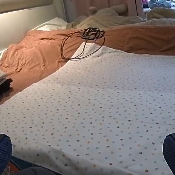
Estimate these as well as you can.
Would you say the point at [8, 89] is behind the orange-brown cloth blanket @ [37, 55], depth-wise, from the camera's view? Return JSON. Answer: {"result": false}
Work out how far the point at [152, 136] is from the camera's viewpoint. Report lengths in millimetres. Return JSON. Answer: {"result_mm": 414}
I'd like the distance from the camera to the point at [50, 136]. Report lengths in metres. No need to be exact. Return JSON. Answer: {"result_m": 0.47}
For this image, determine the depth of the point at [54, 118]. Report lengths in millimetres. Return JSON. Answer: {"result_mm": 542}
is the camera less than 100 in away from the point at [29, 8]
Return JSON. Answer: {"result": true}
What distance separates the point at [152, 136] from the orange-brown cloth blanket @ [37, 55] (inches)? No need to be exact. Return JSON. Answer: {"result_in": 37}
